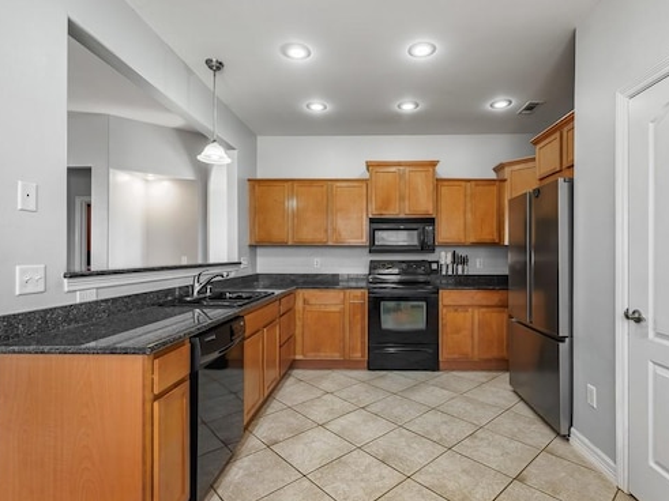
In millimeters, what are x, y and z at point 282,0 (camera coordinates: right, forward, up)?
(-290, 2028, 1458)

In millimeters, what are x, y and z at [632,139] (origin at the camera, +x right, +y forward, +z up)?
(1525, 1601, 565)

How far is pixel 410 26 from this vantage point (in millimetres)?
2186

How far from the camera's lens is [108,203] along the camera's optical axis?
2.28 meters

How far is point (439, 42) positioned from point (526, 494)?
2.83m

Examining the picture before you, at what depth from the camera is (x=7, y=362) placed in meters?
1.34

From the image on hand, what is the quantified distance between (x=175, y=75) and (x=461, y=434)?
329 centimetres

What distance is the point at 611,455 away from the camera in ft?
5.61

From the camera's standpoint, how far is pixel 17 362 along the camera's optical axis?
4.40ft

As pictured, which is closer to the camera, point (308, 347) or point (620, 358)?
point (620, 358)

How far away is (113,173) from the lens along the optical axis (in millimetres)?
2382

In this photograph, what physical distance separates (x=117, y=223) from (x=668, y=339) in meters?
3.09

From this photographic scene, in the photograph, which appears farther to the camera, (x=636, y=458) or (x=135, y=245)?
(x=135, y=245)

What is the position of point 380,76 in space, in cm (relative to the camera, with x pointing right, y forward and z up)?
(41, 284, 146)

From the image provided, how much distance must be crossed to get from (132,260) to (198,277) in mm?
521

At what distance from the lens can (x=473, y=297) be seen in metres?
3.51

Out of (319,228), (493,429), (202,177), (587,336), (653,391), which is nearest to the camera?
(653,391)

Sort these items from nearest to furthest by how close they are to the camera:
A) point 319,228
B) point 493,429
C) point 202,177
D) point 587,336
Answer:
1. point 587,336
2. point 493,429
3. point 202,177
4. point 319,228

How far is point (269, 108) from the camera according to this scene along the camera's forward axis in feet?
11.6

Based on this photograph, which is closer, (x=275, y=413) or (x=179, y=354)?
(x=179, y=354)

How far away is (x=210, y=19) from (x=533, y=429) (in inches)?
137

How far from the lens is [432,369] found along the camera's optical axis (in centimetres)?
350

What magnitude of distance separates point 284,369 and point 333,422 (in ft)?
3.14
